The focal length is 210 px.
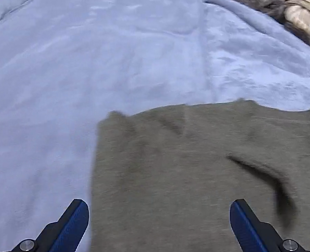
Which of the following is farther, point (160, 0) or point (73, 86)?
point (160, 0)

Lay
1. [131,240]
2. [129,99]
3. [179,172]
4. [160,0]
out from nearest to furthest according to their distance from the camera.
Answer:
1. [131,240]
2. [179,172]
3. [129,99]
4. [160,0]

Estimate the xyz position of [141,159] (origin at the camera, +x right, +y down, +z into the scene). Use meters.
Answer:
(-0.016, 0.038, 0.245)

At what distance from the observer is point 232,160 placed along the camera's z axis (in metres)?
0.251

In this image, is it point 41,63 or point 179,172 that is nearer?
point 179,172

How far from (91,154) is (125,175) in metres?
0.048

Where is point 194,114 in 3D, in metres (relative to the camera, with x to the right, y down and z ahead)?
(0.055, -0.016, 0.293)

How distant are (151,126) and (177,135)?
0.118 ft

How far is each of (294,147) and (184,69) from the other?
8.72 inches

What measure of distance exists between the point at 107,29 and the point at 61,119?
0.829 ft

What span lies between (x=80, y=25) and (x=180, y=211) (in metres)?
0.437

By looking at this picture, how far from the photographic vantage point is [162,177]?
23.3 cm

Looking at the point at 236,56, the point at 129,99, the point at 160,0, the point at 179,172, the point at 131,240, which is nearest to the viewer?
the point at 131,240

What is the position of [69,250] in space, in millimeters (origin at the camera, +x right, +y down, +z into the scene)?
(-38, 54, 76)

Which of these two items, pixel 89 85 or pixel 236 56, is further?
pixel 236 56

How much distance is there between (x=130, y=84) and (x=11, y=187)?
0.722 ft

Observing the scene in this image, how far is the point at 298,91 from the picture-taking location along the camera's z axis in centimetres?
33.7

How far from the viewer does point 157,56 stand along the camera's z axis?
1.225ft

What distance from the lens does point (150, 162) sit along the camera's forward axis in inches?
9.61

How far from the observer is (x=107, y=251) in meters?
0.172

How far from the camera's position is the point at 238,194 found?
223 millimetres

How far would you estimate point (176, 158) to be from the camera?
0.819ft

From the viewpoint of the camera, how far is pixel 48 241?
0.219 ft
